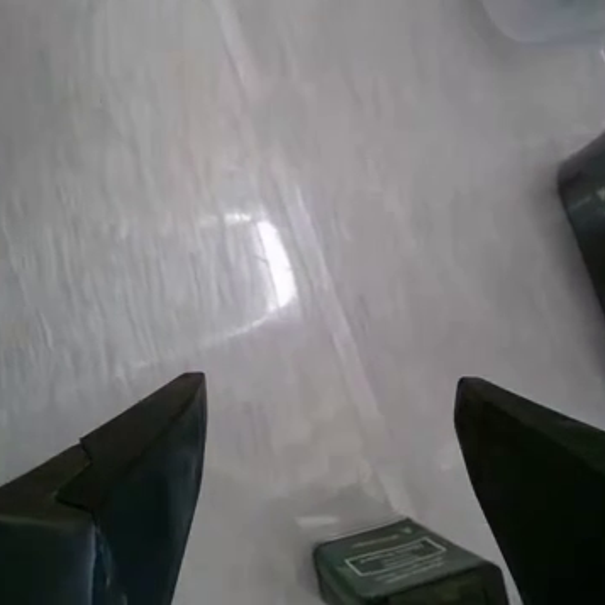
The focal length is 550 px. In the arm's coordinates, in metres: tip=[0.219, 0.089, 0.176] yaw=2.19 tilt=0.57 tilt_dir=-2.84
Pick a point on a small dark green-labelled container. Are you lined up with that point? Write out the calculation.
Small dark green-labelled container: at (402, 565)
Going straight down, the gripper lands at: (233, 399)
Gap right in the picture ≈ 0.069 m
Gap up in the picture ≈ -0.072 m
Picture right, in the arm's axes = (cos(yaw), sin(yaw)) = (cos(2.19), sin(2.19)) = (-0.580, 0.814)
Picture up, in the arm's axes = (-sin(yaw), cos(yaw)) = (-0.814, -0.580)
Move = gap right × picture right + gap up × picture up = 0.069 × (-0.580, 0.814) + (-0.072) × (-0.814, -0.580) = (0.019, 0.098) m
Target = tip + move = (0.219, 0.089) + (0.019, 0.098) = (0.238, 0.187) m
Distance to move = √(0.019² + 0.098²) = 0.100 m
Lined up (within 0.02 m)? 0.100 ≥ 0.02, so no
